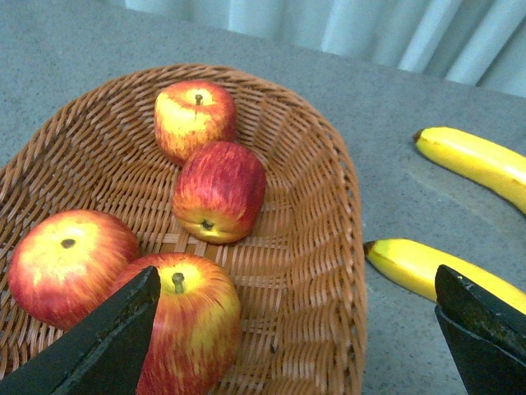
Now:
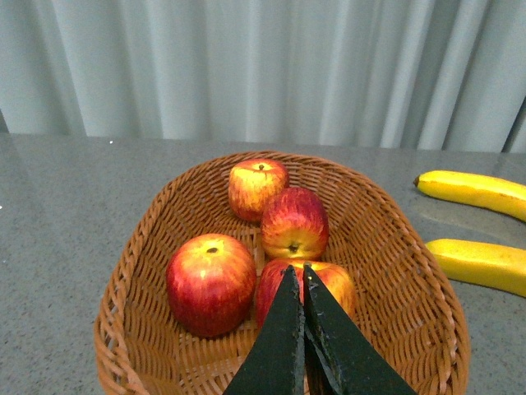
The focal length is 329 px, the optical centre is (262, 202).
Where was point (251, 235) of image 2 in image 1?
hidden
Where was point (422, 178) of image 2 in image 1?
[424, 135]
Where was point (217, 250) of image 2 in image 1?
[74, 244]
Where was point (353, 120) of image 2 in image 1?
[373, 24]
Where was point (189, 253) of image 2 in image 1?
[35, 240]
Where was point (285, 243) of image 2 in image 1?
[195, 220]
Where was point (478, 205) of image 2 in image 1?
[481, 182]
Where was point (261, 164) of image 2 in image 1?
[199, 94]
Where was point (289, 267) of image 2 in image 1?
on the gripper
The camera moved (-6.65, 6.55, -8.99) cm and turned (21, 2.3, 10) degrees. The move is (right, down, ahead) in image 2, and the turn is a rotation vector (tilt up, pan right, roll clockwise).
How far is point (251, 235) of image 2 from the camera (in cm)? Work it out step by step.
Same point in image 1: hidden, so can't triangulate
Depth by eye ≈ 36.6 cm
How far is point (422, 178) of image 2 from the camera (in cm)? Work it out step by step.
Same point in image 1: (424, 135)
Lens distortion: small
With the camera's turn undone = (424, 135) rotated by (-21, -2.3, -10) degrees = (402, 231)
Disparity in y = 231 - 178 = 53 px
Pixels from centre = 231 - 202 = 29 px
Depth = (focal length * move down - pixels from centre * move ahead) / disparity = (329 * 6.55 - 29 * (-8.99)) / 53 = (2154.95 - (-260.71)) / 53 = 2415.66 / 53 = 45.6 cm
